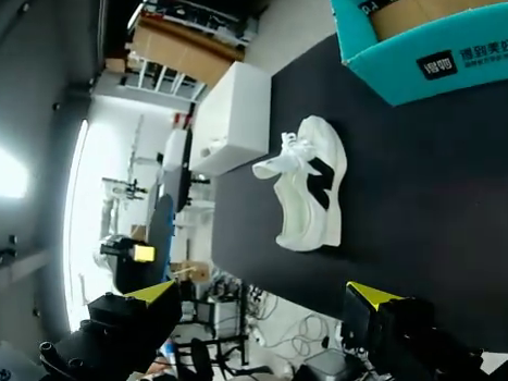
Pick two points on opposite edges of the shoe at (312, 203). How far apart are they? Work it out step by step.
True size ≈ 24.4 cm
Endpoints: (289, 132), (326, 244)
Apparent size = sqrt((326 - 289)^2 + (244 - 132)^2) = 118 px
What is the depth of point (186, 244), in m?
3.97
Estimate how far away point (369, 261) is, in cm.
37.6
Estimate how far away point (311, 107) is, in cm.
54.7
